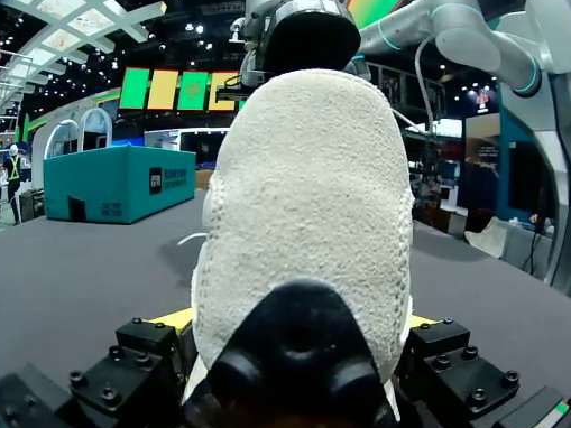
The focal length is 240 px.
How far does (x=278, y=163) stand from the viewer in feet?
0.219

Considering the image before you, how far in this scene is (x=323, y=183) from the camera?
0.064 metres

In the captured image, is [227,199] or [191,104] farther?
[191,104]

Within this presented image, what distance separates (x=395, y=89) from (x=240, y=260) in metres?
2.721

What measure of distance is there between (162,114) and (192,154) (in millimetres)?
5219

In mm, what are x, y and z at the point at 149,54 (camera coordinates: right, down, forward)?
(-3392, -3930, 4116)

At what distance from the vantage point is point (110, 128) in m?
4.258

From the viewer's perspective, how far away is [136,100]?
14.332 feet

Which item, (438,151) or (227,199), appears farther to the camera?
(438,151)

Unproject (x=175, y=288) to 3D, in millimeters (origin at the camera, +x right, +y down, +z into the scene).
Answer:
(-93, 61, 177)

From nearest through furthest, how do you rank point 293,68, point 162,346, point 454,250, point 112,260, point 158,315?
point 162,346
point 158,315
point 293,68
point 112,260
point 454,250

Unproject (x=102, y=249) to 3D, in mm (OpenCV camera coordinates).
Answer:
(-238, 41, 238)

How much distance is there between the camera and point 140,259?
0.227 metres

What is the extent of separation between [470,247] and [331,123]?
402mm

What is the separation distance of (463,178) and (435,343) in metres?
4.716

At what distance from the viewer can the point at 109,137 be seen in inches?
168.43

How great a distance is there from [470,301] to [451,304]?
24 millimetres

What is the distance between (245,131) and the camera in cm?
7.1

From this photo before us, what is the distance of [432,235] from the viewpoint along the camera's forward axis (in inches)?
15.21

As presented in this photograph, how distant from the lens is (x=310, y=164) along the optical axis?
6.6 centimetres

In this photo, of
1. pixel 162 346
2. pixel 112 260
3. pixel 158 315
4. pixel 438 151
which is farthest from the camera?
pixel 438 151

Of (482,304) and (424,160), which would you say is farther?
(424,160)

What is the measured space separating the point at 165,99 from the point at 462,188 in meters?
6.559
